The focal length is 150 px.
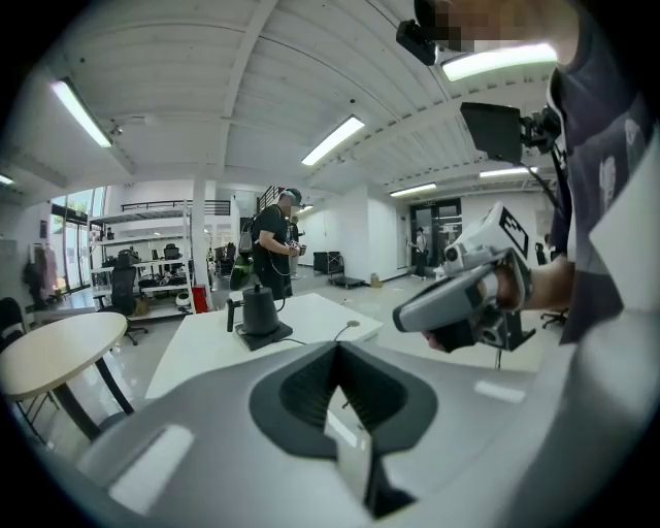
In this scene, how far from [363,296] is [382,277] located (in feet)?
4.282

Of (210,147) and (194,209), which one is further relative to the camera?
(194,209)

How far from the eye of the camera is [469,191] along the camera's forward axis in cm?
332.1

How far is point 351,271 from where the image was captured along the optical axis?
4.460 meters

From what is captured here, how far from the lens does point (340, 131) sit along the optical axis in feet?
4.860

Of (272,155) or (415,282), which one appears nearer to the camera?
(272,155)

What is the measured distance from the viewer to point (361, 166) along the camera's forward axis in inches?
117.95

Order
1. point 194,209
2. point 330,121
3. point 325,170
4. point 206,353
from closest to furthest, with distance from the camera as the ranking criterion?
point 206,353, point 330,121, point 194,209, point 325,170

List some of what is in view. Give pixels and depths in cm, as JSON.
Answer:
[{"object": "kettle", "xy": [258, 307], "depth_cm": 47.7}]

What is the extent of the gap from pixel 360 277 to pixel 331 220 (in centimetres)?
201.4

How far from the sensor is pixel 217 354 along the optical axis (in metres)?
0.389

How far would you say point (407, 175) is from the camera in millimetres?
3345

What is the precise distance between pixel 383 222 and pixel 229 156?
3.914 meters

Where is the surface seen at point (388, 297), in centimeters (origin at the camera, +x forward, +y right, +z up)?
(317.0, 115.8, -72.4)

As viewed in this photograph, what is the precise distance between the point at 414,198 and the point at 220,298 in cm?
615.0

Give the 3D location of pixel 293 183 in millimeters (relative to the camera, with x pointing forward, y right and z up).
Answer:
(3432, -968, 1936)

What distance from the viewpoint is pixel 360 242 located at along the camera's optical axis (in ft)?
13.403

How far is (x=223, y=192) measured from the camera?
20.994ft
